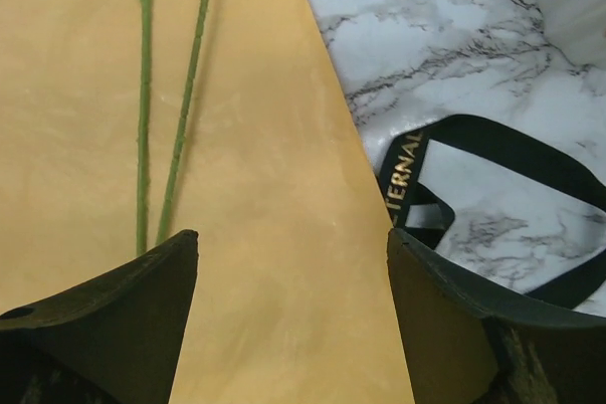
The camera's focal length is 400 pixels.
Coming at the stem located at (167, 210) from the same side as the black strap located at (483, 138): is that the left or right in the camera image?

Right.

If the wrist camera were rolled a full turn about its viewing axis before the shot, which side of the black strap located at (483, 138) would the stem located at (167, 210) appear on, right or left?

Left.

